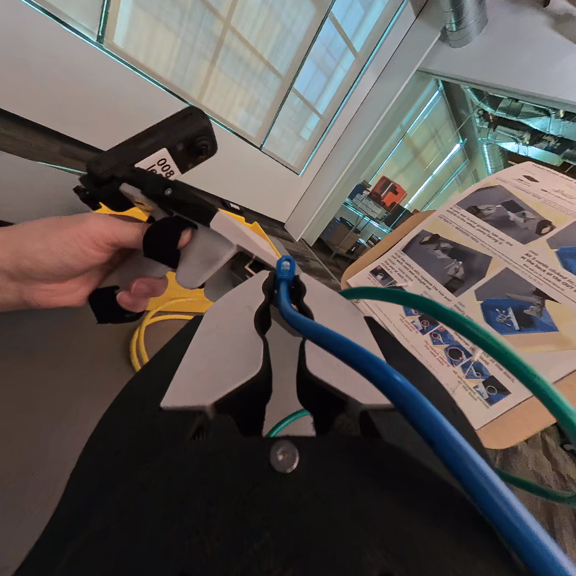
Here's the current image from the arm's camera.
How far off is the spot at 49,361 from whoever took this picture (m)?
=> Approximately 0.236 meters.
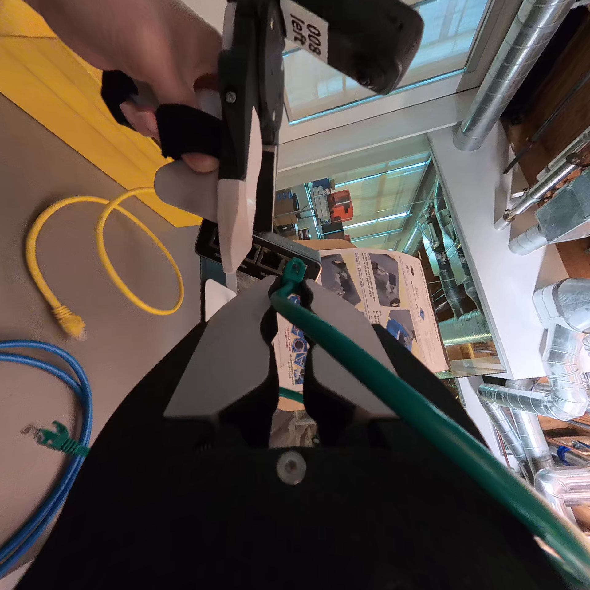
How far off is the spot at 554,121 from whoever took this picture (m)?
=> Approximately 2.571 meters.
